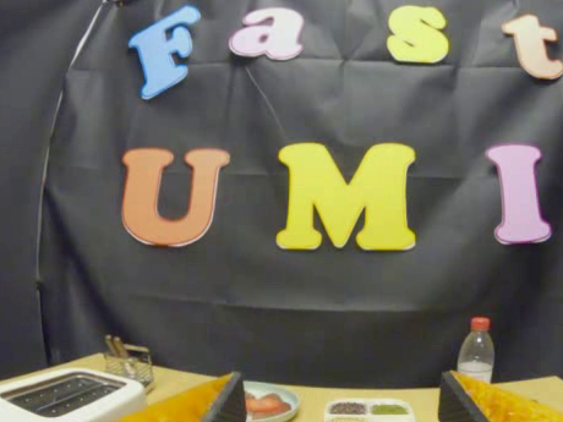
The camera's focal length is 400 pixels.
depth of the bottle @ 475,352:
55 cm
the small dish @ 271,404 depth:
66 cm
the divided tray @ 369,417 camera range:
59 cm
